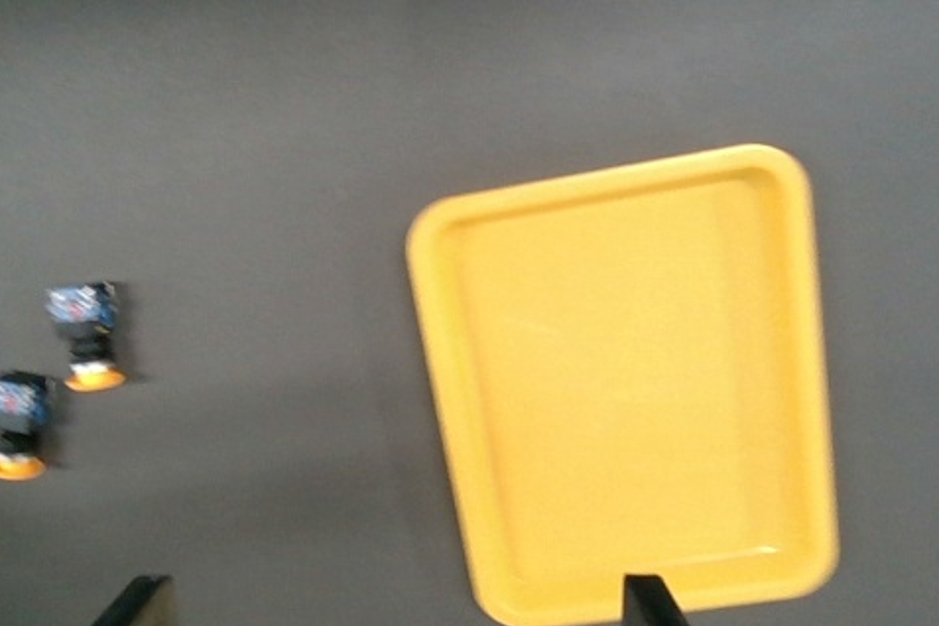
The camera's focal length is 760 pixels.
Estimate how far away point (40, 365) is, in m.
0.60
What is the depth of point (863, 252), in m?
0.53
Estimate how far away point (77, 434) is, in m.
0.61
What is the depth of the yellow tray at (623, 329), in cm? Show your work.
True size ≈ 26.7 cm
Edges: (439, 421), (821, 362)
Apparent size = √((821 - 439)² + (421 - 362)²) = 387 px
Distance from the camera = focal length × true size / apparent size = 760 × 26.7 / 387 = 52.4 cm
